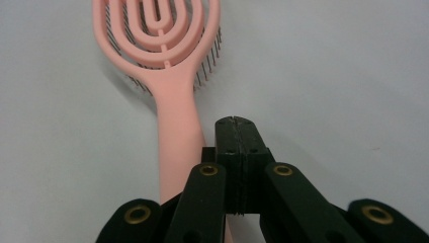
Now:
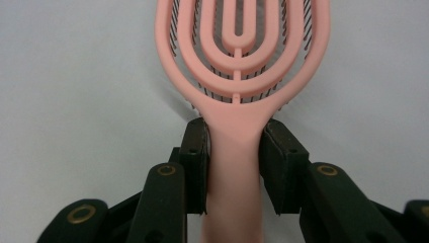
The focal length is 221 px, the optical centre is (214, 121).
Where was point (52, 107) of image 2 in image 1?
[30, 69]
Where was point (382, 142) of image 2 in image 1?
[295, 117]
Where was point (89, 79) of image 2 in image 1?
[66, 52]
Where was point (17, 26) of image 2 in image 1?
[17, 10]
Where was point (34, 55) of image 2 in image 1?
[25, 31]
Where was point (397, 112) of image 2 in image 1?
[309, 96]
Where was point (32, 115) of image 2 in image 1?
[12, 74]
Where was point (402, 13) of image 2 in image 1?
[322, 28]
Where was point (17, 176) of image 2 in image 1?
out of view
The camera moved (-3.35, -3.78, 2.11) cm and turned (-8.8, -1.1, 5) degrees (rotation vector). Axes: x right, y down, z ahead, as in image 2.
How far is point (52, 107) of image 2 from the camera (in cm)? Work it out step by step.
Same point in image 1: (30, 69)
Lens distortion: small
Without the rotation = (30, 69) rotated by (8.8, 1.1, -5) degrees = (24, 50)
Shift in y = 50 − 107 = -57 px
Pixels from centre = 50 − 121 = -71 px
Depth = (focal length × move down − pixels from centre × move ahead) ÷ shift = (221 × (-3.78) − (-71) × 2.11) ÷ (-57) = (-835.38 − (-149.81)) ÷ (-57) = -685.57 ÷ (-57) = 12.0 cm
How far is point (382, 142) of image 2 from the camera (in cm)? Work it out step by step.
Same point in image 1: (295, 117)
Lens distortion: small
Without the rotation = (295, 117) rotated by (8.8, 1.1, -5) degrees = (299, 75)
Shift in x = 299 − 382 = -83 px
Pixels from centre = 299 − 214 = 85 px
Depth = (focal length × move right − pixels from centre × move ahead) ÷ shift = (221 × (-3.35) − 85 × 2.11) ÷ (-83) = (-740.35 − 179.35) ÷ (-83) = -919.7 ÷ (-83) = 11.1 cm
